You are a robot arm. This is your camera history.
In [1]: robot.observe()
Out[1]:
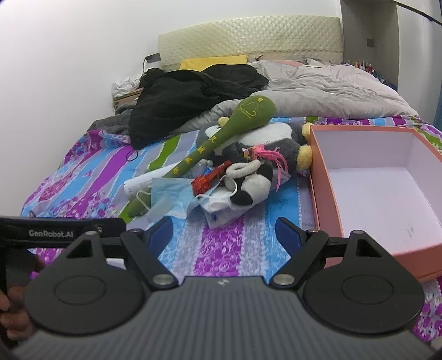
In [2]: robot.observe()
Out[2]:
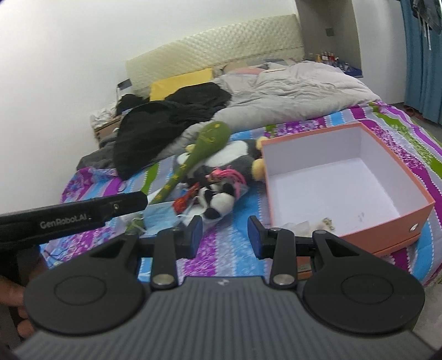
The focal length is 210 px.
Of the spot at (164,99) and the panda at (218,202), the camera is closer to the panda at (218,202).
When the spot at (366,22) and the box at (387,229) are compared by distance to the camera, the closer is the box at (387,229).
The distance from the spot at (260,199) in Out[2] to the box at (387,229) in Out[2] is 0.34 m.
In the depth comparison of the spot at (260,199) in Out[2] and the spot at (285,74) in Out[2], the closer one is the spot at (260,199) in Out[2].
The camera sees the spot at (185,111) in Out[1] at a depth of 0.70 m.
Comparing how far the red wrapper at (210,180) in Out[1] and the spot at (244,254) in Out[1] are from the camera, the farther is the red wrapper at (210,180) in Out[1].
